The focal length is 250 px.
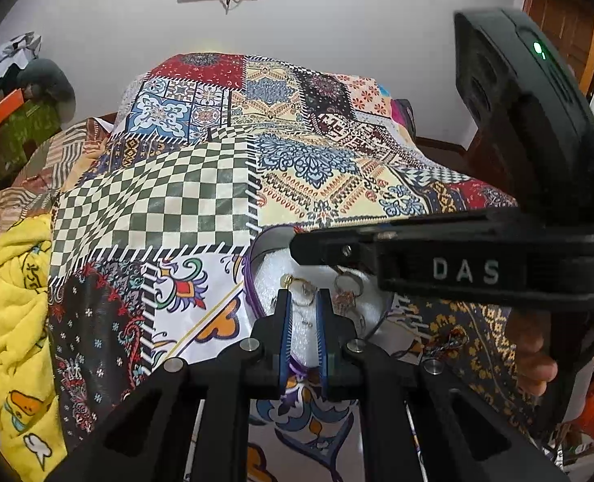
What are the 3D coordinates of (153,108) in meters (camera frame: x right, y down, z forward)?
(-0.274, -0.247, 0.365)

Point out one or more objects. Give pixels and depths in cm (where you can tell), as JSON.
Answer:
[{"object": "yellow blanket", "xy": [10, 290]}, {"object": "patchwork bedspread", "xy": [164, 213], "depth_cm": 18.1}, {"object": "heart-shaped box", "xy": [267, 275], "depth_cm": 16.0}]

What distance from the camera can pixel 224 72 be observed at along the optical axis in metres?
0.495

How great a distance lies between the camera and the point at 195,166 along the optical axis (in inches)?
8.30

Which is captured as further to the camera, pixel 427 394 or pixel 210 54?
pixel 210 54

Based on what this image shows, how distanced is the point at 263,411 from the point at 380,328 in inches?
3.95

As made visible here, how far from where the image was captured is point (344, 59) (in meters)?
1.125

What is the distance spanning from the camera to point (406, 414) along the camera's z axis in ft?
0.150

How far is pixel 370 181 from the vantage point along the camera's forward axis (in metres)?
0.248

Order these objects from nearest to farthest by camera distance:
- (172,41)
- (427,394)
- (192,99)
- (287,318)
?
(427,394) < (287,318) < (192,99) < (172,41)

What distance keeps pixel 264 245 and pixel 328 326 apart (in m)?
0.090

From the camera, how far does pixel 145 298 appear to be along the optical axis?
14.9 centimetres

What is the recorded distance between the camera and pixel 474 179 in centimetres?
35.5

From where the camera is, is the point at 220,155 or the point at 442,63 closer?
the point at 220,155

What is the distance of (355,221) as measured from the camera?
0.686 feet

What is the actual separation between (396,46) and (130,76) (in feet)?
5.036

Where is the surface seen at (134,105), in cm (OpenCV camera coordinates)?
(-31.9, -25.8, 35.4)

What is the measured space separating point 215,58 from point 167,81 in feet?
0.558
